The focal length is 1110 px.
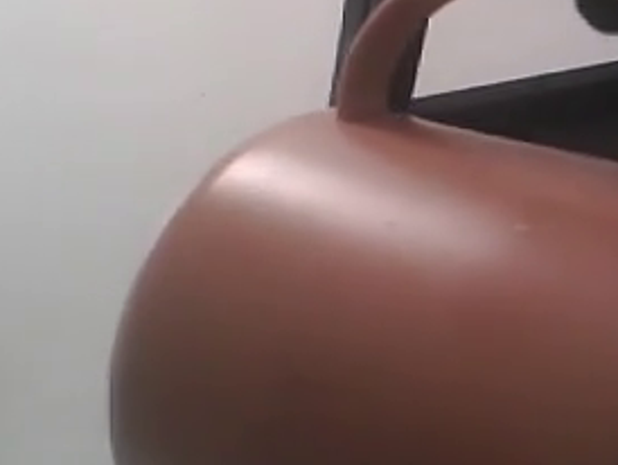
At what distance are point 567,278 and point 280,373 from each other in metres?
0.040

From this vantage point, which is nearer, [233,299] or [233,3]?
[233,299]

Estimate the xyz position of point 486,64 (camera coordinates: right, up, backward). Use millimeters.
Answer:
(97, 91, -598)

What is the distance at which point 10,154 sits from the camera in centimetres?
51.8

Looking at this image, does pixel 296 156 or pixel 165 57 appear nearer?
pixel 296 156

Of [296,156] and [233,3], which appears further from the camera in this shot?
[233,3]

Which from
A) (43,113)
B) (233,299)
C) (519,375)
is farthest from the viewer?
(43,113)

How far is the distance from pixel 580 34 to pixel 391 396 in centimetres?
52.6

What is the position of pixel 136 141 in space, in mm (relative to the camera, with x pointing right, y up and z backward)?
(-82, 44, -530)

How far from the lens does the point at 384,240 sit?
14.6 cm

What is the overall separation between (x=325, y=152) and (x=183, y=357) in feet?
0.119

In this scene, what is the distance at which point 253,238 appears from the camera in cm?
15.8

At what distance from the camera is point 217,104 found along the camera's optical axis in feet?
1.819

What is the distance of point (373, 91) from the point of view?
0.174 m

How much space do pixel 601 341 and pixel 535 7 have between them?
1.801ft

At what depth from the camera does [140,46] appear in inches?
23.07

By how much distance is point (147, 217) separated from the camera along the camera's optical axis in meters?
0.494

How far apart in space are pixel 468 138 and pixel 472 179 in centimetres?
1.8

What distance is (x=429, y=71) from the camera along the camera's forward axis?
0.589 m

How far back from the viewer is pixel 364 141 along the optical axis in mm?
168

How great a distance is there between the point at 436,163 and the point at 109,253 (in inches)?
13.24

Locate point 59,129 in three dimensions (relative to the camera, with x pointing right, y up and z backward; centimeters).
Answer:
(-11.9, 4.9, -53.2)

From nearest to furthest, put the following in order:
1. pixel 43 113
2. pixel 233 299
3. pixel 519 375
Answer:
1. pixel 519 375
2. pixel 233 299
3. pixel 43 113
